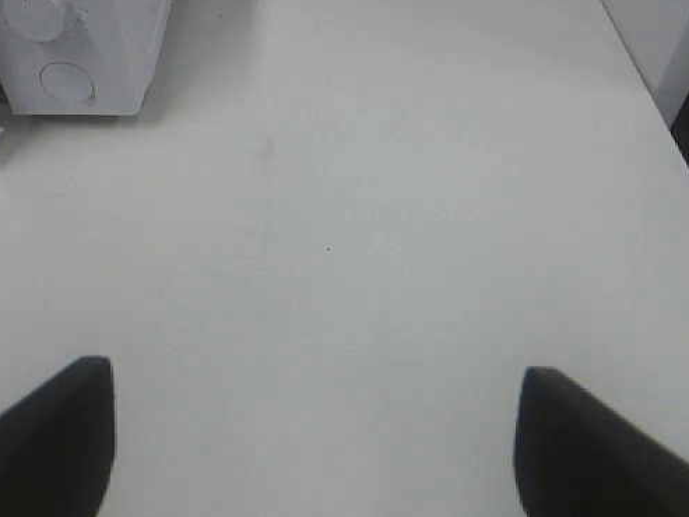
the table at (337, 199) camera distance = 0.47 m
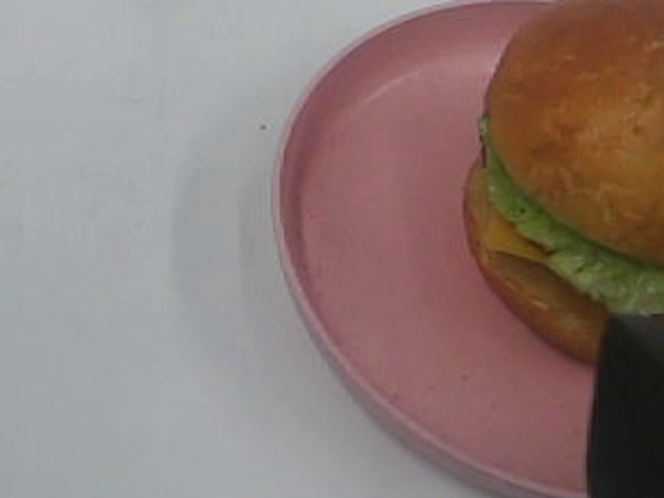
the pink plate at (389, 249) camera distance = 0.42 m
